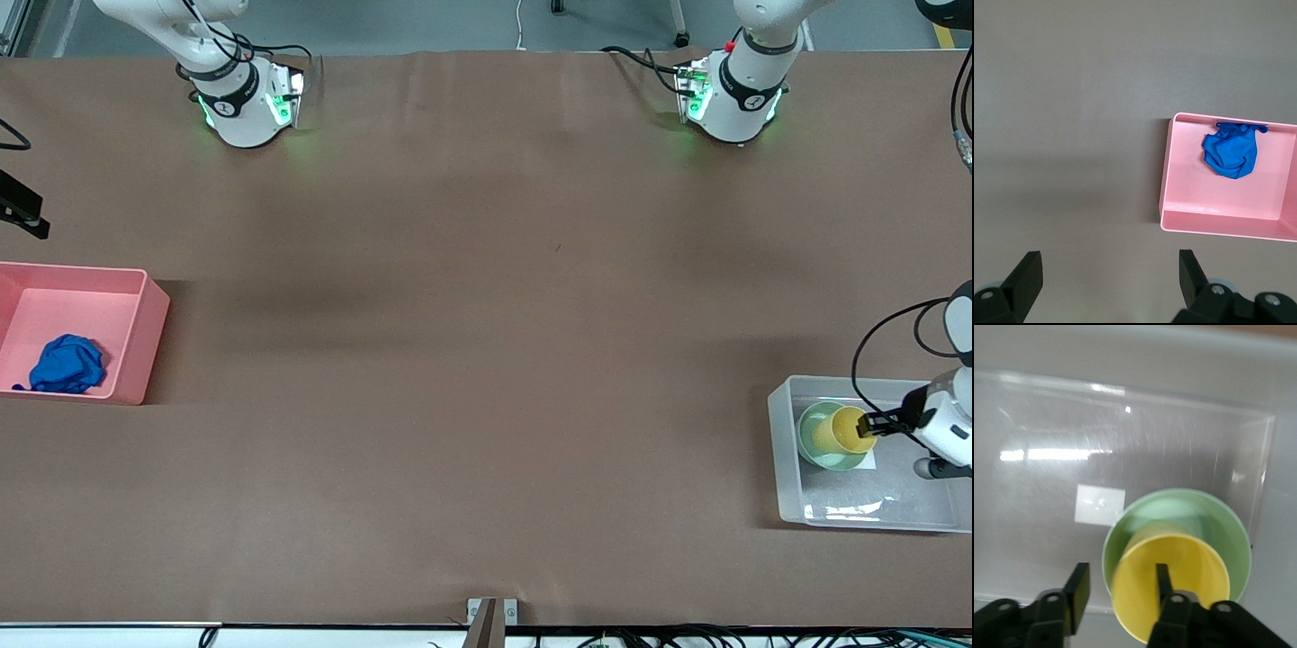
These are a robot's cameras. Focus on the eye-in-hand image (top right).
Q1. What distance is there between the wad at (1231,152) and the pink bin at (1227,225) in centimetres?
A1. The distance is about 16.6 centimetres.

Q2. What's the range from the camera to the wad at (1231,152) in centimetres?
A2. About 57.6 centimetres from the camera.

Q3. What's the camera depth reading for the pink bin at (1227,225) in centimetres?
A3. Roughly 59.2 centimetres from the viewpoint.

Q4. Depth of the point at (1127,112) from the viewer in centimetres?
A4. Maybe 59.9 centimetres.

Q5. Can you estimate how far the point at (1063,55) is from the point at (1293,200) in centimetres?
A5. Straight line: 62.2 centimetres.

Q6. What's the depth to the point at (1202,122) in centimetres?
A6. Somewhere near 59.6 centimetres.

